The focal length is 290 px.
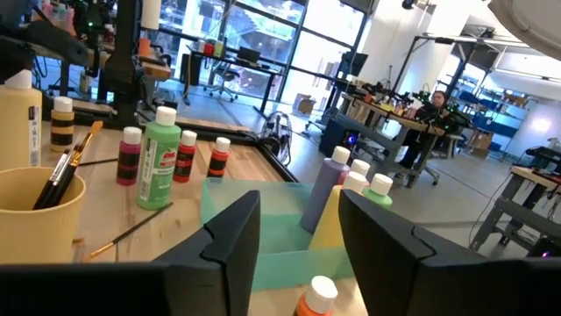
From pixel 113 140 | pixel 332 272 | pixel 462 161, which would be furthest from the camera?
pixel 462 161

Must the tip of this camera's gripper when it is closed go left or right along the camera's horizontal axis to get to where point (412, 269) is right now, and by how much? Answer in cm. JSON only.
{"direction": "right", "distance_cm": 1.9}

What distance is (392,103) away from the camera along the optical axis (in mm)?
3595

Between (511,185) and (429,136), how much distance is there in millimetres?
1116

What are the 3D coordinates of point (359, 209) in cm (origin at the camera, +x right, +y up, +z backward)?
(2.5, -1.7, -8.8)

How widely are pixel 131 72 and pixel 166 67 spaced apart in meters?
1.157

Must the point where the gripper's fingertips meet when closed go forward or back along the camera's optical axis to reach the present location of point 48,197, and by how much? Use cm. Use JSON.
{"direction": "forward", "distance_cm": 17.9}

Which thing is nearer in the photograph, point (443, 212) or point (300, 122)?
point (443, 212)

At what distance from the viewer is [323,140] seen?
3.819m

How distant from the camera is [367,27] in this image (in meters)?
4.965

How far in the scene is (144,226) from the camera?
1.369 ft

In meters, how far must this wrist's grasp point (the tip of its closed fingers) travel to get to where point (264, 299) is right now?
0.301

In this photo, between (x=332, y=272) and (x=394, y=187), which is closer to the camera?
(x=332, y=272)

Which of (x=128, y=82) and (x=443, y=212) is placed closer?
(x=128, y=82)

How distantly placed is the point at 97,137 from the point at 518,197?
3428mm

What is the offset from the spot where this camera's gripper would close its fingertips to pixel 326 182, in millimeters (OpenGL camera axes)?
(66, -25, -349)

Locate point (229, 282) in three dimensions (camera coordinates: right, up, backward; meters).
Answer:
(-0.011, -0.027, -0.061)

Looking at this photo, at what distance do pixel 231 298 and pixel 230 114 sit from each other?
4112 mm

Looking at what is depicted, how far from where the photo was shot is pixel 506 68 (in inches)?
196.80

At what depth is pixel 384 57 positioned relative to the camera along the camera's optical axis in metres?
5.051

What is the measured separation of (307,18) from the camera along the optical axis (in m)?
4.805

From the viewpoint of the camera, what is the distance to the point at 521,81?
16.102ft

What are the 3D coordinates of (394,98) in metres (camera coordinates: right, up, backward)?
(1.450, 0.700, -3.547)

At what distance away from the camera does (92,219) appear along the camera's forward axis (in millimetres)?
399

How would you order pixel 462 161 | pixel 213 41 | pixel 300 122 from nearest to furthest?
pixel 213 41 → pixel 300 122 → pixel 462 161

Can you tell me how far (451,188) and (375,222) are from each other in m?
4.796

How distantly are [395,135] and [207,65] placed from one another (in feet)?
10.209
